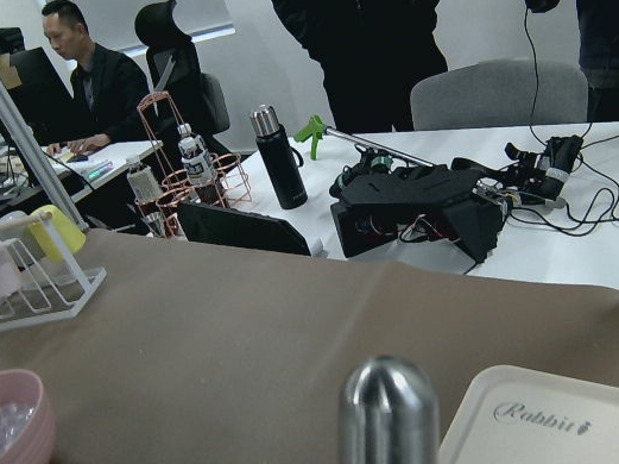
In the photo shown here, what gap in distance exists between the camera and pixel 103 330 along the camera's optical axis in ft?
2.997

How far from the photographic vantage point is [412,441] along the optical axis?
117 millimetres

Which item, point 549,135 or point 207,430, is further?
point 549,135

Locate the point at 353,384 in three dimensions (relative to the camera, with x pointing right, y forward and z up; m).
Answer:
(0.010, 0.128, -0.036)

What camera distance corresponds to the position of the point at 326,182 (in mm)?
1385

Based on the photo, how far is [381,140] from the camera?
1.502m

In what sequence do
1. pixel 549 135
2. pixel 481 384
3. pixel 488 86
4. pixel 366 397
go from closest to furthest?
pixel 366 397, pixel 481 384, pixel 549 135, pixel 488 86

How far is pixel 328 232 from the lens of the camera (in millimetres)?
1167

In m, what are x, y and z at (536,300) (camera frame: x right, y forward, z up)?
(0.273, 0.649, -0.082)

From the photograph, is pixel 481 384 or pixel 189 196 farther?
pixel 189 196

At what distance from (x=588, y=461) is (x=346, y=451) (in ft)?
1.450

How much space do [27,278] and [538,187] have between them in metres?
1.018

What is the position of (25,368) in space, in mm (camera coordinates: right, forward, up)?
(-448, 890, -215)

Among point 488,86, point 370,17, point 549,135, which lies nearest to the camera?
point 549,135

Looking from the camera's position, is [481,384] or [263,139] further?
[263,139]

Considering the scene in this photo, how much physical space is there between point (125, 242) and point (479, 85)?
929 millimetres

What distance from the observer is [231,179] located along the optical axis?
158.6 centimetres

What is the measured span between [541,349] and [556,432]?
0.353 feet

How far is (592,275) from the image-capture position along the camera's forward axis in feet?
2.652

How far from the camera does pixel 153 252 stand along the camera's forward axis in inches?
43.45

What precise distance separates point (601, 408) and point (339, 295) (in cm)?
37.4

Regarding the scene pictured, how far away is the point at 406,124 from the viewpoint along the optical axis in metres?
1.729

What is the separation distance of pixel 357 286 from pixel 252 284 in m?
0.185
